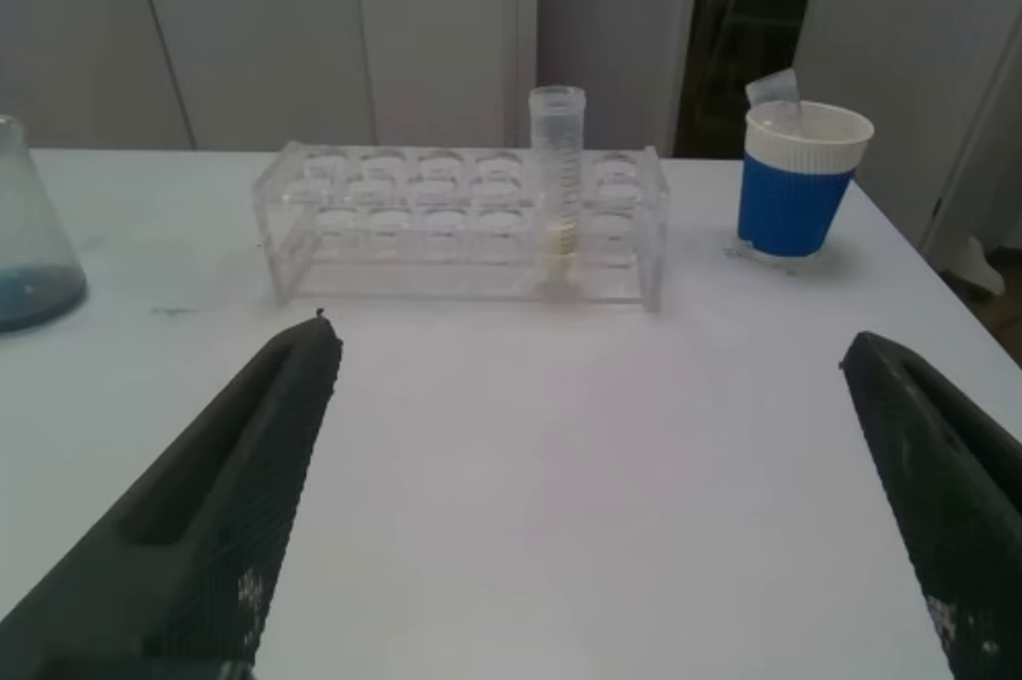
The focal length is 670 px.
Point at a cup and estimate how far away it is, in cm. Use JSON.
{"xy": [809, 140], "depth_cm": 39.5}
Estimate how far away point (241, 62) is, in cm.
129.1
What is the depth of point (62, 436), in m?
0.326
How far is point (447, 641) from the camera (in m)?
0.246
